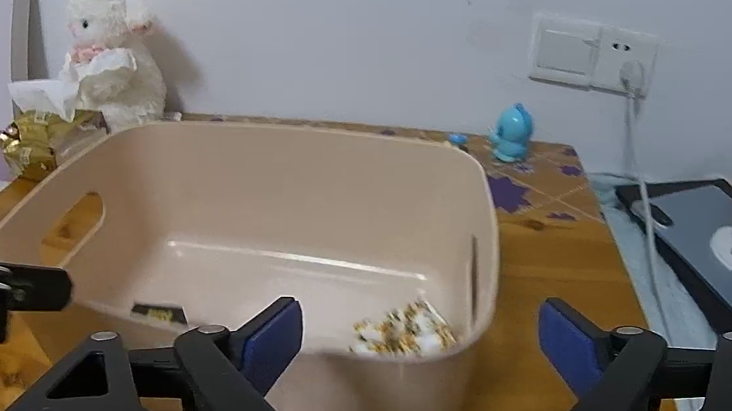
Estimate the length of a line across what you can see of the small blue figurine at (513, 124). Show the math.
Physical size ≈ 7.5 cm
Endpoints: (504, 162), (519, 103)
Size in pixels = √((519 − 504)² + (162 − 103)²) = 61 px
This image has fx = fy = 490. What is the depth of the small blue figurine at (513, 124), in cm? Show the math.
Depth = focal length × physical size ÷ size in pixels = 490 × 7.5 ÷ 61 = 60.2 cm
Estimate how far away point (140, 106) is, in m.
0.564
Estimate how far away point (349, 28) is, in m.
0.606
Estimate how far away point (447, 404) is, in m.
0.216
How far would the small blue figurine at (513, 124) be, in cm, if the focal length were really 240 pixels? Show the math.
Depth = focal length × physical size ÷ size in pixels = 240 × 7.5 ÷ 61 = 29.5 cm
